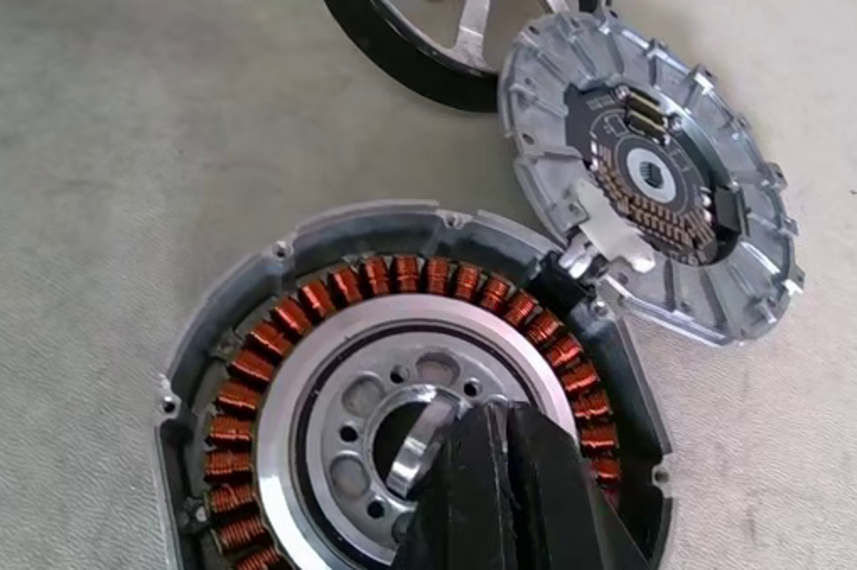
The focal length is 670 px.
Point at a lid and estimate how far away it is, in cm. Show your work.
Position in the image: (657, 191)
Edges: (534, 22), (756, 338)
Apparent span = √((756 - 534)² + (338 - 22)²) = 386 px
Physical span ≈ 8.7 cm
Depth = focal length × physical span / apparent span = 670 × 8.7 / 386 = 15.1 cm
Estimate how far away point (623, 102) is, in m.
0.17
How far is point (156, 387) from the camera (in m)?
0.14
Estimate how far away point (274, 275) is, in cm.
12.3
